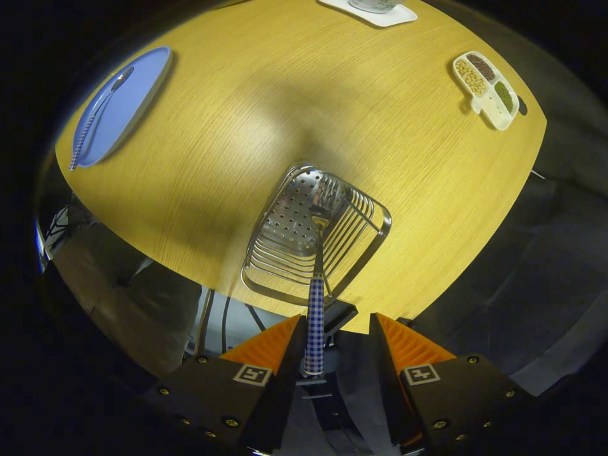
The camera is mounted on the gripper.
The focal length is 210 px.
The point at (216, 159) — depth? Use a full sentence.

The distance from the camera to the point at (216, 159) is 8.0 inches.

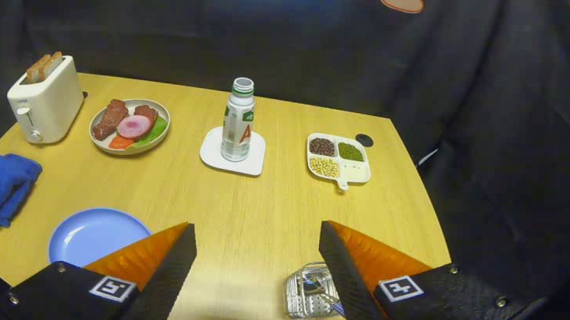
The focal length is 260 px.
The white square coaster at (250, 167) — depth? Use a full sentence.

The distance from the camera to the white square coaster at (250, 167) is 21.4 inches.

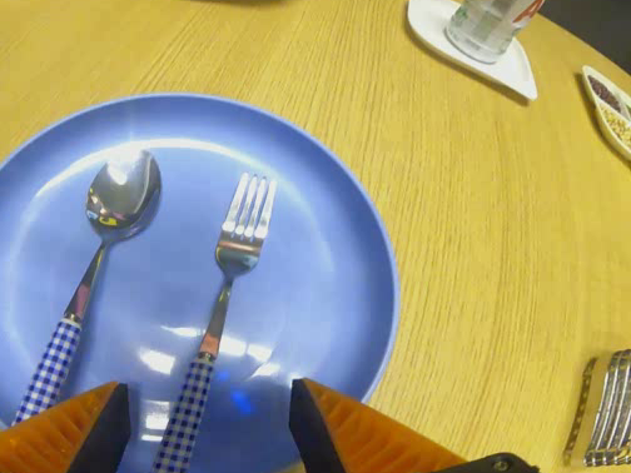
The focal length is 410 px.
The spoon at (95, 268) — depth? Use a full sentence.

The distance from the camera to the spoon at (95, 268) is 6.5 inches.

